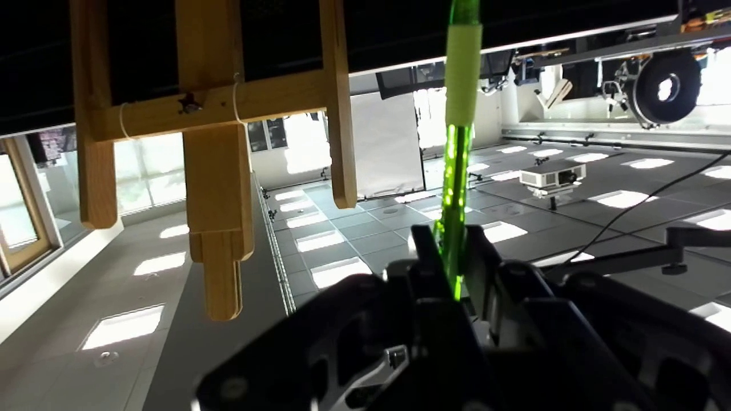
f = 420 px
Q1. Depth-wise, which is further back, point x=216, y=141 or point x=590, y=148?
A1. point x=590, y=148

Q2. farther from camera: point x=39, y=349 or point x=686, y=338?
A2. point x=39, y=349

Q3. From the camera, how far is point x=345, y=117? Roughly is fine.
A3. ~67 centimetres

